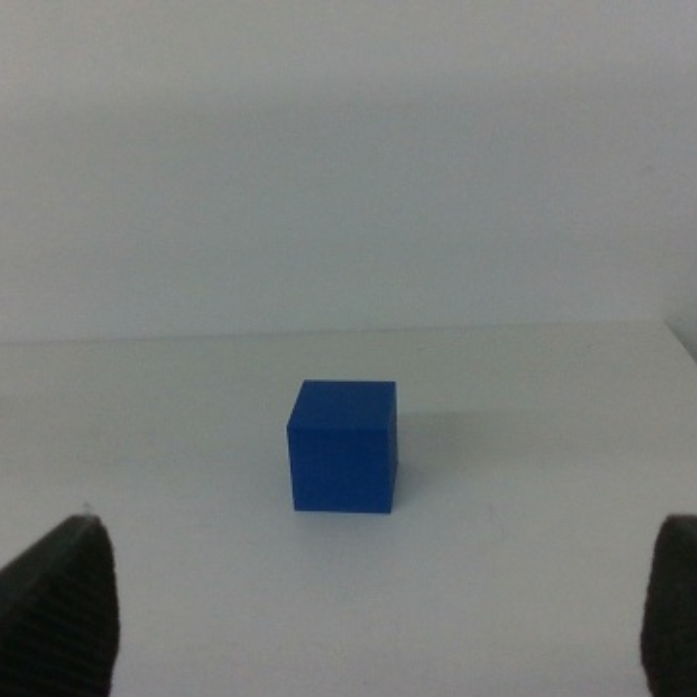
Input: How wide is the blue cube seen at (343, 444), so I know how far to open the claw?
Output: 0.052 m.
